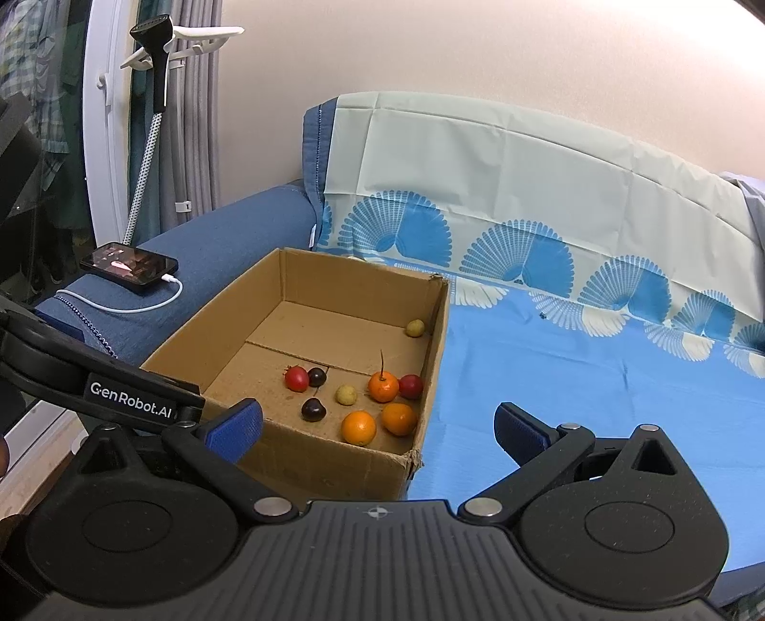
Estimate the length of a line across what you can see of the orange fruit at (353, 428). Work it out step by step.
Actual size ≈ 3.7 cm
Edges: (341, 428), (376, 428)
Apparent size = 376 - 341 = 35 px
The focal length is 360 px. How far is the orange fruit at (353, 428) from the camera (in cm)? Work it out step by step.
Distance = focal length × actual size / apparent size = 360 × 3.7 / 35 = 38.1 cm
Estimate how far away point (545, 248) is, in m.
0.74
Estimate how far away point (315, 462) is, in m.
0.28
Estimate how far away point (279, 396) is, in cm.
43.0
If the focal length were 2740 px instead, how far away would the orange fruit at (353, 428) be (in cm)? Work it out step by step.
Distance = focal length × actual size / apparent size = 2740 × 3.7 / 35 = 289.7 cm
